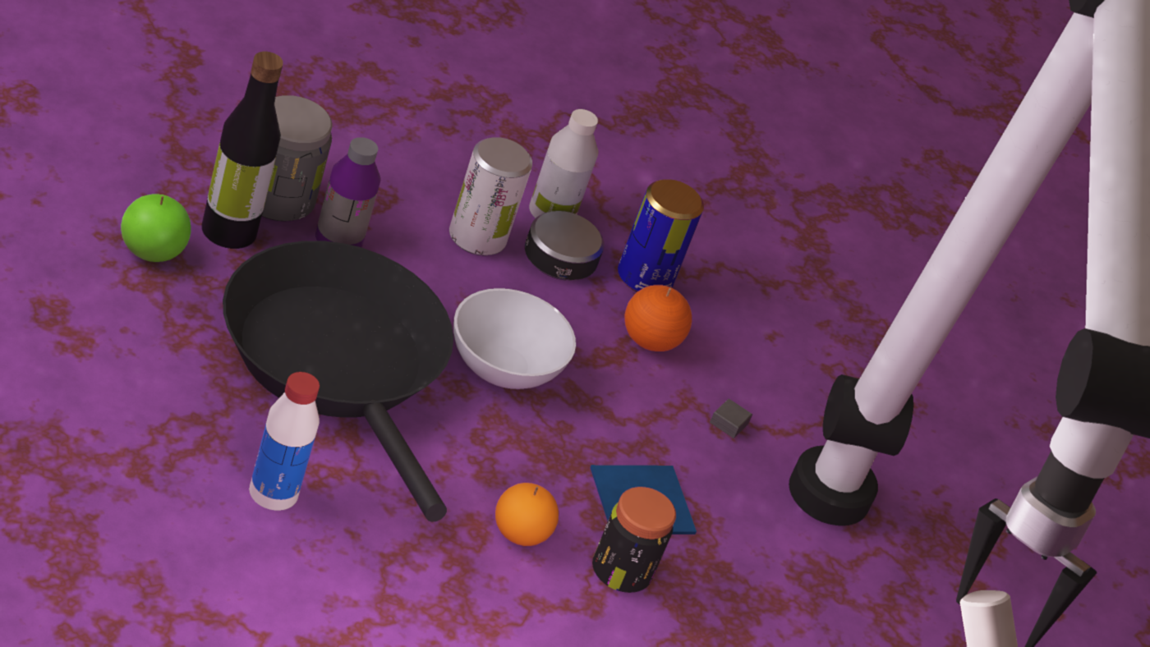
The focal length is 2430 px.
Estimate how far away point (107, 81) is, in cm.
274.0
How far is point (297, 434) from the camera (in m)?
2.268
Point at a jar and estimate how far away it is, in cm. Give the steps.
Position in the image: (634, 539)
Edge pixels: (614, 589), (655, 490)
Size in pixels = √((655 - 614)² + (589 - 490)²) = 107 px
Real size ≈ 10.6 cm
Distance from the camera = focal length × real size / size in pixels = 2430 × 10.6 / 107 = 240.7 cm
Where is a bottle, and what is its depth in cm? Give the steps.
Position in the image: (287, 444)
Edge pixels: (263, 434), (311, 447)
Size in pixels = √((311 - 263)² + (447 - 434)²) = 50 px
Real size ≈ 4.6 cm
Distance from the camera = focal length × real size / size in pixels = 2430 × 4.6 / 50 = 223.6 cm
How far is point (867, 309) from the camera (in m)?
2.807
